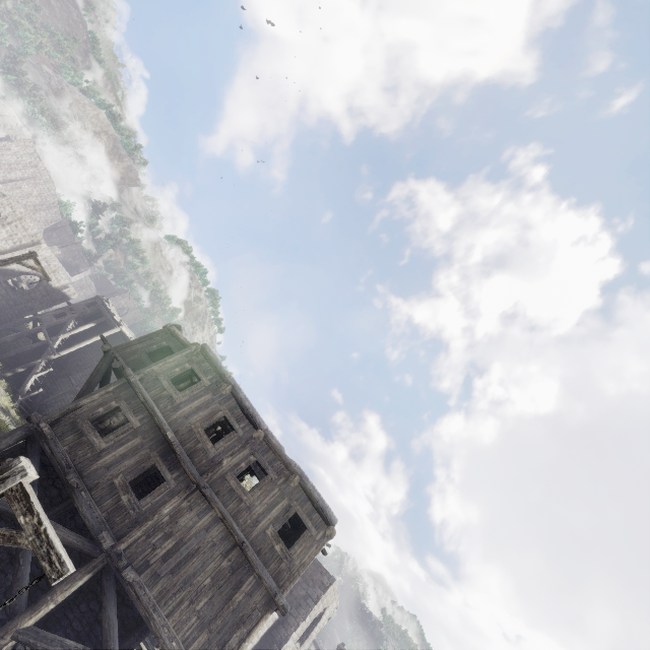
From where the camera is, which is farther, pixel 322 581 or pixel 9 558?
pixel 322 581

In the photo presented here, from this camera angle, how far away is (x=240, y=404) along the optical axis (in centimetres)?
1307

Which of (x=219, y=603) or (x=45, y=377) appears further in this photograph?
(x=45, y=377)

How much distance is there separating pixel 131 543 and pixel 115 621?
1.83 meters

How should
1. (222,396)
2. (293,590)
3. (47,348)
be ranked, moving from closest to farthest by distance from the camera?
(222,396) < (293,590) < (47,348)

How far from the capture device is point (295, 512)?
1186cm

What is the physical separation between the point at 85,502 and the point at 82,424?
2.40 metres

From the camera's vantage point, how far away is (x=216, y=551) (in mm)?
10516

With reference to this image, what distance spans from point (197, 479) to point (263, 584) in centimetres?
395

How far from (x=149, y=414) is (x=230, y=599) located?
21.3ft

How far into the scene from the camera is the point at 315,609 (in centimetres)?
2442

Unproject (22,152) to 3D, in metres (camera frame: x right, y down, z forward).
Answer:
(-43.46, -24.76, 46.75)

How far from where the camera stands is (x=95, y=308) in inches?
1315

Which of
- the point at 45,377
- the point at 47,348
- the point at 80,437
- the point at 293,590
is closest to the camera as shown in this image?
the point at 80,437

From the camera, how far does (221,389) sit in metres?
13.1

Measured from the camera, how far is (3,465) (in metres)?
3.94

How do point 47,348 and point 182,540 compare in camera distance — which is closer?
point 182,540

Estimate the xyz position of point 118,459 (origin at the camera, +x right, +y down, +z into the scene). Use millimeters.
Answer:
(-6826, 4445, 10734)

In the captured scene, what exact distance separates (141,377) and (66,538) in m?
5.09

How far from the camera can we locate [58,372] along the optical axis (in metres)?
29.7

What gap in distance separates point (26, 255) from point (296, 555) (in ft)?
58.4

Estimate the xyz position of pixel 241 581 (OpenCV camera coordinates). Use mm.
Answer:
(-2683, 8211, 10406)

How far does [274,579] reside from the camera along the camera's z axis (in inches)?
424
